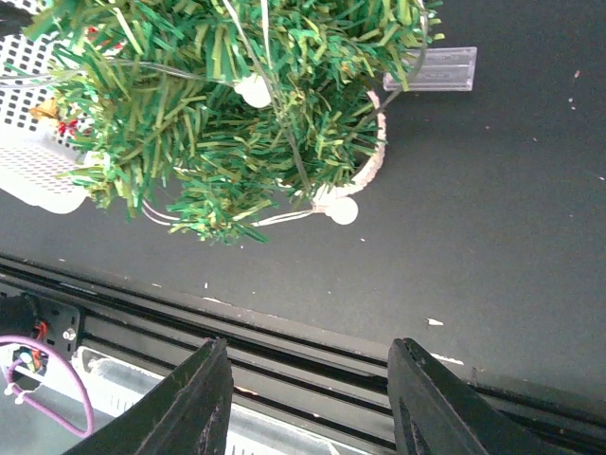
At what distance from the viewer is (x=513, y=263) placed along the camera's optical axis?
30.6 cm

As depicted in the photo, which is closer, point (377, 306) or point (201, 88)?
point (201, 88)

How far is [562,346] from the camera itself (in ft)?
0.958

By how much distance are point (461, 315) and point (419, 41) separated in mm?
246

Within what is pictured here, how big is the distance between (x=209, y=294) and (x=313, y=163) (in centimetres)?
29.4

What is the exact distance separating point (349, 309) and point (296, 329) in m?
0.061

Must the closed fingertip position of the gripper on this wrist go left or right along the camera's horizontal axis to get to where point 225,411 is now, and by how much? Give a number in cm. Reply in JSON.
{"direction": "left", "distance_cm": 2.1}

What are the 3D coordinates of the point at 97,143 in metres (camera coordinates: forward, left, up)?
(0.142, 0.078, 0.033)

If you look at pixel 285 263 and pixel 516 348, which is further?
pixel 285 263

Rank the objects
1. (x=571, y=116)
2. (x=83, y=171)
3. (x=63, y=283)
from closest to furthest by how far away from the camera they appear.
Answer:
(x=83, y=171) < (x=571, y=116) < (x=63, y=283)

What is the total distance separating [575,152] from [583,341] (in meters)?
0.150

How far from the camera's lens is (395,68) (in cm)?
14.8

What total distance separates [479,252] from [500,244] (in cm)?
1.8

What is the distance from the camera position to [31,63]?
47.7 cm

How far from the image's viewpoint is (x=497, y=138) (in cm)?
31.4

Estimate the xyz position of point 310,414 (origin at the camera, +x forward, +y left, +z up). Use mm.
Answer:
(371, -11, -187)

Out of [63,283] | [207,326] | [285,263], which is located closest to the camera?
[285,263]

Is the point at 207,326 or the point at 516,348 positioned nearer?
the point at 516,348

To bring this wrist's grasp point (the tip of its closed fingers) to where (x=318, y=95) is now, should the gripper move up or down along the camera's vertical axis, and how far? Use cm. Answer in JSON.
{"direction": "up", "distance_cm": 8.3}

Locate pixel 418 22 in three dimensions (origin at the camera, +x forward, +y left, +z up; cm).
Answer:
(13.6, -4.4, 7.6)

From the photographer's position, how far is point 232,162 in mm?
143

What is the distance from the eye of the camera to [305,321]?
1.219ft

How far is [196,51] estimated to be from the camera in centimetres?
14.6

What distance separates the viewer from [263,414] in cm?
38.4

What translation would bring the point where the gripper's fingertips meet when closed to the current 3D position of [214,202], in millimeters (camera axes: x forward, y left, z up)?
(44, 35, 43)

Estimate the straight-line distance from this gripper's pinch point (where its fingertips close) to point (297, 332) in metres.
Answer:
0.291

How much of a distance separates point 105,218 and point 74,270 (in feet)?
0.298
